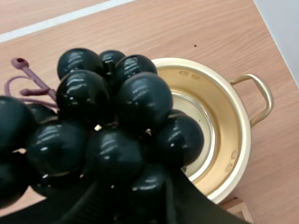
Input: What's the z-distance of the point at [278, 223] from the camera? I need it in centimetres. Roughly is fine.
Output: 31
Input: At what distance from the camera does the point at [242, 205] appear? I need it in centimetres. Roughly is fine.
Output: 29
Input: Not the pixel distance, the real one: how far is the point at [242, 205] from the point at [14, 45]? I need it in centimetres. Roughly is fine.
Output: 37
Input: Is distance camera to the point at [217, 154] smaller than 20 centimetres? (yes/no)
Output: no
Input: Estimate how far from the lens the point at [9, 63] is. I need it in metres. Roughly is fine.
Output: 0.35
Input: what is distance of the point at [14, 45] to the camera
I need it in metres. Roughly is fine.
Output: 0.35
